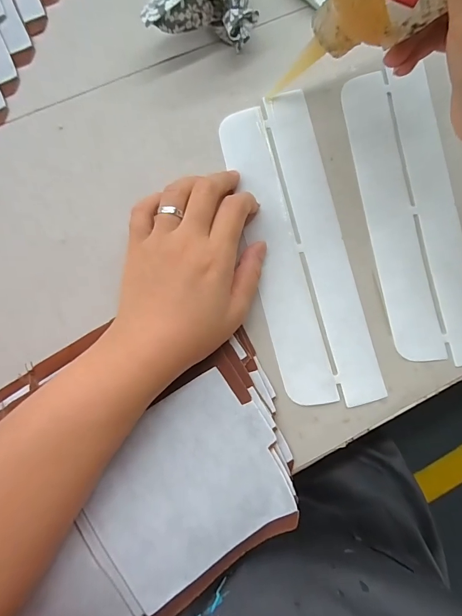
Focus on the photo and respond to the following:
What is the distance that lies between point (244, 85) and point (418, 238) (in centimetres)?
17.1

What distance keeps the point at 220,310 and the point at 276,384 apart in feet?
0.236

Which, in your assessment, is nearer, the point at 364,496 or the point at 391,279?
the point at 391,279

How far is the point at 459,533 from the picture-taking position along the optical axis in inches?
41.21

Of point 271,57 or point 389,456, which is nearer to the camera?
point 271,57

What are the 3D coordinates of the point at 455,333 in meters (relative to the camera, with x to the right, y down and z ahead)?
(0.162, 0.018, 0.256)

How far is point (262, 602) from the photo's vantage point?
19.4 cm

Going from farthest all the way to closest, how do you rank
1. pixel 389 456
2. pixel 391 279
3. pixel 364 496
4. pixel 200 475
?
pixel 389 456
pixel 364 496
pixel 391 279
pixel 200 475

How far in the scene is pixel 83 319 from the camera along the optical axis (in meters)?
0.255

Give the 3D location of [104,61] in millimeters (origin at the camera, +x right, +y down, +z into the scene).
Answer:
(-91, -177, 256)

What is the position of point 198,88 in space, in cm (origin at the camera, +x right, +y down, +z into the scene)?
(-2.3, -16.1, 26.0)

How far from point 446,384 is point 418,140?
0.180 metres

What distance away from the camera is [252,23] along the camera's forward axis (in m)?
0.239

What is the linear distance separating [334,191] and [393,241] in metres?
0.057

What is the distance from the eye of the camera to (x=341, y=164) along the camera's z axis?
26.2 centimetres

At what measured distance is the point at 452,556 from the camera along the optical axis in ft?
3.418

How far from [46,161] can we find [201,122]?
112 mm

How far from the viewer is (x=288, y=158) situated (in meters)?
0.260

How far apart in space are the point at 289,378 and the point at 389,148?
0.187 m

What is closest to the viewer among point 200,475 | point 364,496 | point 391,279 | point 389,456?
point 200,475

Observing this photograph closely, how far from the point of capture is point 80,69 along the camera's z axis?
25.4cm

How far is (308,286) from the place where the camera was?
25.6 centimetres

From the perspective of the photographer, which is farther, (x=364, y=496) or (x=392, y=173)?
(x=364, y=496)
